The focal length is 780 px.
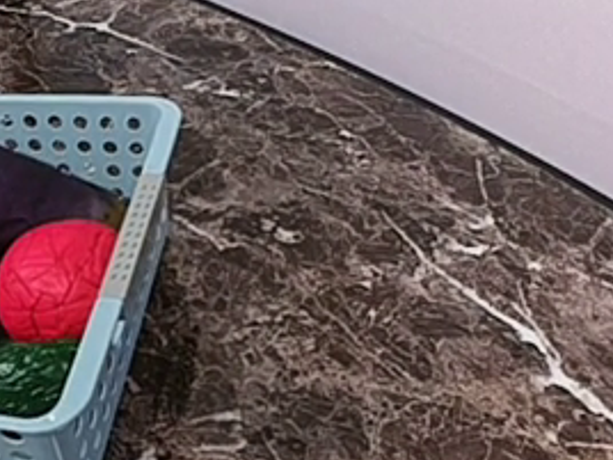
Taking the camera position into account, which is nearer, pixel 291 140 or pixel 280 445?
pixel 280 445

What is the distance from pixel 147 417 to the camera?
13.90 inches

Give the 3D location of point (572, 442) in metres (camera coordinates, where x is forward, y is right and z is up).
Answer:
(0.351, 0.129, -0.098)

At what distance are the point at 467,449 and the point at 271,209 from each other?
0.189 metres

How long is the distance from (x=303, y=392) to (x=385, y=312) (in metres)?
0.068

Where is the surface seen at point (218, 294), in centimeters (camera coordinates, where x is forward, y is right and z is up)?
(41.4, -4.7, -3.4)

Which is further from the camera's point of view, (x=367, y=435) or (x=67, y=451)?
(x=367, y=435)

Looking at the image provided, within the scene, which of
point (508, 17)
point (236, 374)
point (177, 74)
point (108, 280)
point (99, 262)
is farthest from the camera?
point (177, 74)

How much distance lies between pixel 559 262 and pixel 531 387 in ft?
0.316

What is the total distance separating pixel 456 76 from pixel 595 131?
0.114 m

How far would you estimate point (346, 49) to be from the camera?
0.624 m

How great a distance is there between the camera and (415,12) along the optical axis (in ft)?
1.846

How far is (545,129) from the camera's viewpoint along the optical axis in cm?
52.8

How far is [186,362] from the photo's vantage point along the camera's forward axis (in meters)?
0.378

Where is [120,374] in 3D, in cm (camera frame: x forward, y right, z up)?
(35.1, -8.6, -6.6)

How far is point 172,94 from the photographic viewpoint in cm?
55.9

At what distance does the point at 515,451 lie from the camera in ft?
1.138

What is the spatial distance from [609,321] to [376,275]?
13.3cm

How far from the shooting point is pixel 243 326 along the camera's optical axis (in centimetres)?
39.7

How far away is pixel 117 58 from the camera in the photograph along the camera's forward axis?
0.599 meters

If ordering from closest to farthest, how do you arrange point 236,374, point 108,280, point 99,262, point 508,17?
point 108,280, point 99,262, point 236,374, point 508,17

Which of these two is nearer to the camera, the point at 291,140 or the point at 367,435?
the point at 367,435

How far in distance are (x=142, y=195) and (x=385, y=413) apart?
15.0cm
